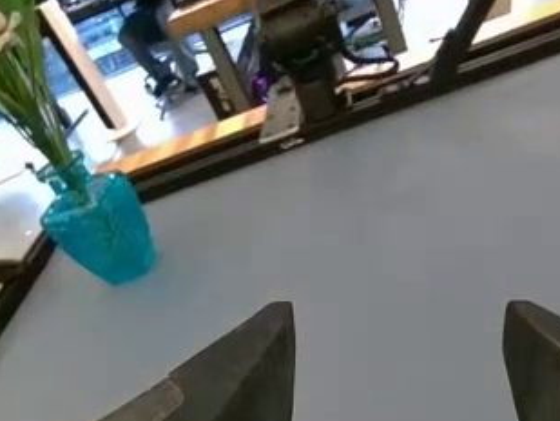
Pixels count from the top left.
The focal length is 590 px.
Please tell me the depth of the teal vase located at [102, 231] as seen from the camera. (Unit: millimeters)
Estimated at 543 millimeters.
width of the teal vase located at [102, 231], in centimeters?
That'd be about 8 centimeters.
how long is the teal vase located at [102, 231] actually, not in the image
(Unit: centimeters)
12 centimeters, roughly.
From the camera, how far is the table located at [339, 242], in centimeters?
About 50 centimeters.
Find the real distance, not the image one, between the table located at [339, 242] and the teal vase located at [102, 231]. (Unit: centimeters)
The distance is about 22 centimeters.
